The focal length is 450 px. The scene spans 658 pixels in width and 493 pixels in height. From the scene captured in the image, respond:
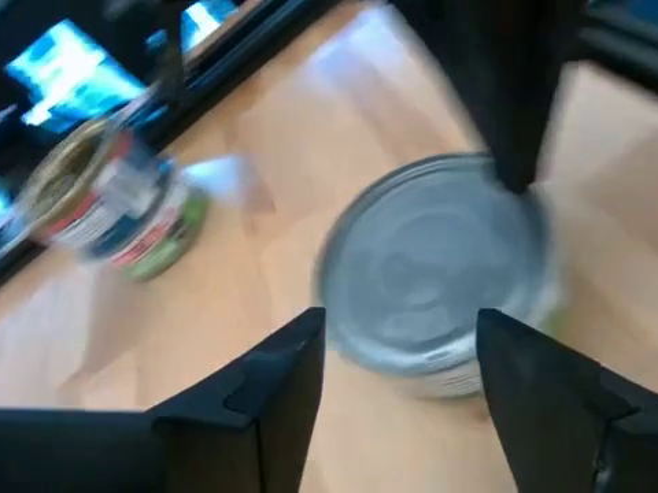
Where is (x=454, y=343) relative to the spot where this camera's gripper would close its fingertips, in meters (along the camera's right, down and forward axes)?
(0.019, 0.009, 0.020)

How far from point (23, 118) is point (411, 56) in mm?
340

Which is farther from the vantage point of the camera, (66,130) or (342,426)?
(66,130)

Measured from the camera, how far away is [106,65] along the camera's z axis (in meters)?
0.676

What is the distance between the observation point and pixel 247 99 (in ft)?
1.233

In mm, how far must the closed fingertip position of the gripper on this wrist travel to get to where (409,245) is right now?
56

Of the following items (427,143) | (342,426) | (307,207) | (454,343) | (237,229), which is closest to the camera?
(454,343)

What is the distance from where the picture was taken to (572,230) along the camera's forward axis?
15.8 cm

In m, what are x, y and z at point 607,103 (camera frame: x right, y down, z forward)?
(0.118, -0.061, 0.178)

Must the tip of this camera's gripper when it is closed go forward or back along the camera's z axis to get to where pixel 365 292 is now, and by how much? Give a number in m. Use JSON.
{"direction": "forward", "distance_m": 0.051}

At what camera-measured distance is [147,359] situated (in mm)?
262

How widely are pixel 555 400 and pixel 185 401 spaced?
56mm

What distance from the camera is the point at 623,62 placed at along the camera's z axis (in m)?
0.184

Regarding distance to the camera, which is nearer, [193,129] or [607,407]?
[607,407]

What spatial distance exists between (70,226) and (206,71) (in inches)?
8.15

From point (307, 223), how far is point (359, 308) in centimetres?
9.8

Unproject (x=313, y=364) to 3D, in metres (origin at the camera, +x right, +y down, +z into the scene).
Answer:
(-0.003, 0.023, 0.087)

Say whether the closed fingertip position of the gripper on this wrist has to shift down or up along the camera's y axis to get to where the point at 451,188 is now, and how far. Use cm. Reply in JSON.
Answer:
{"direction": "up", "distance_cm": 4.1}

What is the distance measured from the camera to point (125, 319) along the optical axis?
29.7 centimetres

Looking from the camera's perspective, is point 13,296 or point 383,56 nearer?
point 383,56

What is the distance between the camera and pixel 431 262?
0.151 meters

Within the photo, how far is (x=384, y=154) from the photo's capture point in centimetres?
24.1

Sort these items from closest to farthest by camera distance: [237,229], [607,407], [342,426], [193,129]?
[607,407]
[342,426]
[237,229]
[193,129]

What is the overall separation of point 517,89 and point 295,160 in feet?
0.589

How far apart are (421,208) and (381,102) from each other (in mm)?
128

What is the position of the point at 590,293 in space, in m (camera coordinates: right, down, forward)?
(0.088, 0.016, 0.143)

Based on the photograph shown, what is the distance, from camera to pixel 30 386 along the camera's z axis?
1.046ft
